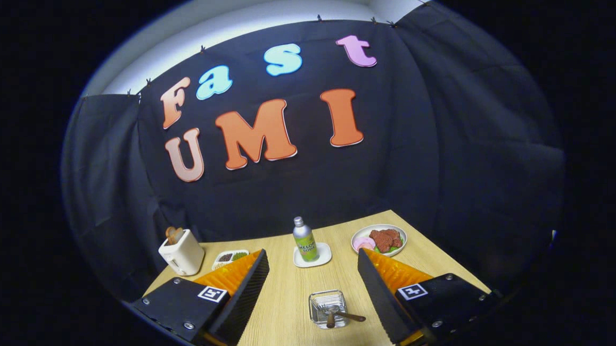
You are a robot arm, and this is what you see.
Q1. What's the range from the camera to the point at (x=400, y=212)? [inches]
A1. 33.4

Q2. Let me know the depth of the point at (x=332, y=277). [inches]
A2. 16.7

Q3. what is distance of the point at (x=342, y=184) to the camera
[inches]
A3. 32.4

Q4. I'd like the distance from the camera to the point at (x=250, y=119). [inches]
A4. 30.1

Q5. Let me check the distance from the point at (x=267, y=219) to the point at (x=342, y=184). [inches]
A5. 17.0

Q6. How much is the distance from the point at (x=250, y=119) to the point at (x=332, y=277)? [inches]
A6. 31.8

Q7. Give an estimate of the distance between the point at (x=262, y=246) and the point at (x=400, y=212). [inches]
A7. 29.5

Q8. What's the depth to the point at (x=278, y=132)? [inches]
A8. 30.5

